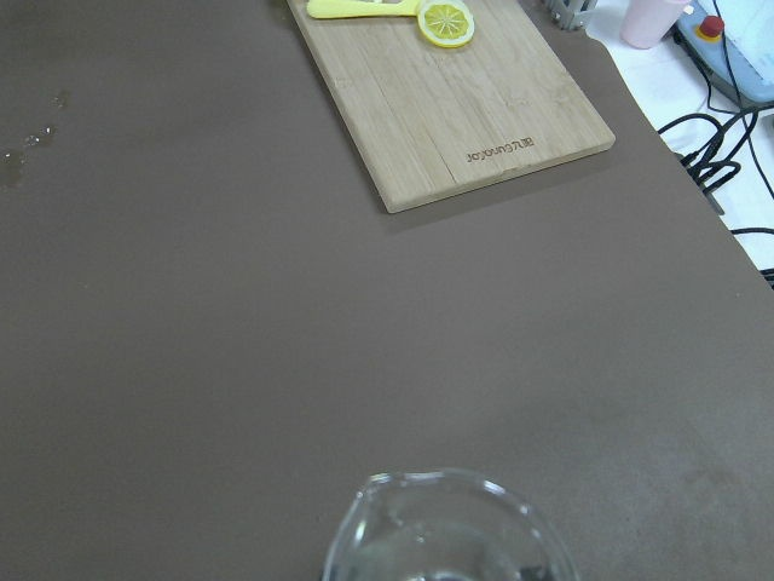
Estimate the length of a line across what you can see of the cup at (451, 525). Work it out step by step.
True span ≈ 14.6 cm
Opposite edges: (340, 525), (549, 525)
Apparent span = 549 - 340 = 209 px
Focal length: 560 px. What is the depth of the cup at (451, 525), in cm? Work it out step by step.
Depth = focal length · true span / apparent span = 560 · 14.6 / 209 = 39.1 cm
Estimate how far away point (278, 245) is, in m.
0.467
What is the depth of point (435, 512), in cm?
38.4
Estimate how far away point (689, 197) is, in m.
0.536
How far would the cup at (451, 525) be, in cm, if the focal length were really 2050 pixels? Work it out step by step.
Depth = focal length · true span / apparent span = 2050 · 14.6 / 209 = 143.2 cm
